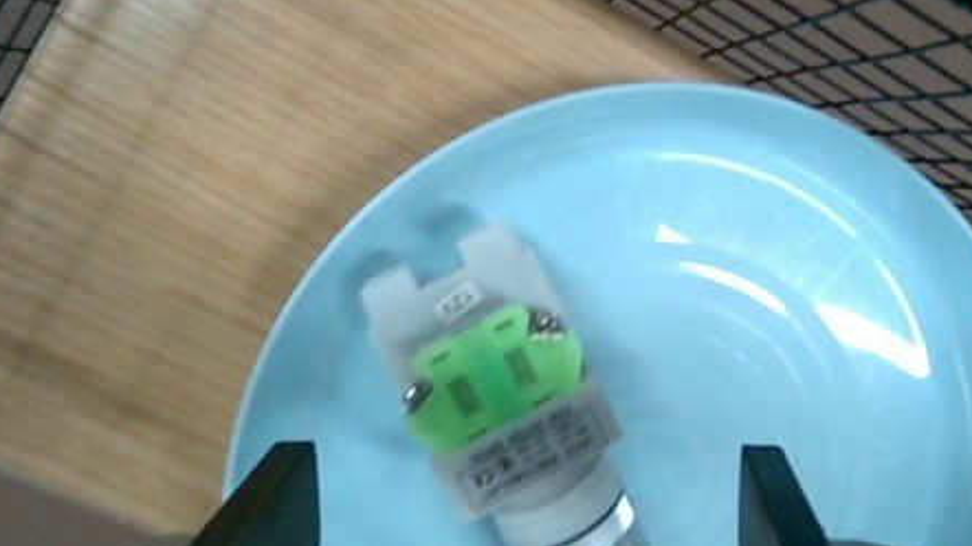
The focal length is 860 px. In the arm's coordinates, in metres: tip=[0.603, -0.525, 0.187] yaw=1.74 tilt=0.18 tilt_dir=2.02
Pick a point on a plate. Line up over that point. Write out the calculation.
Plate: pixel (766, 282)
Going straight down, the gripper lands at: (526, 500)
Error right in the picture ≈ 0.061 m
Error up in the picture ≈ 0.036 m
Picture right, in the arm's axes = (cos(yaw), sin(yaw)) = (cos(1.74), sin(1.74)) = (-0.168, 0.986)
Picture up, in the arm's axes = (-sin(yaw), cos(yaw)) = (-0.986, -0.168)
Move = error right * picture right + error up * picture up = 0.061 * (-0.168, 0.986) + 0.036 * (-0.986, -0.168) = (-0.046, 0.054) m
Goal = tip + move = (0.603, -0.525) + (-0.046, 0.054) = (0.557, -0.471) m
Distance to move = sqrt((-0.046)^2 + 0.054^2) = 0.071 m
Already lined up (within 0.02 m)? 0.071 >= 0.02, so no
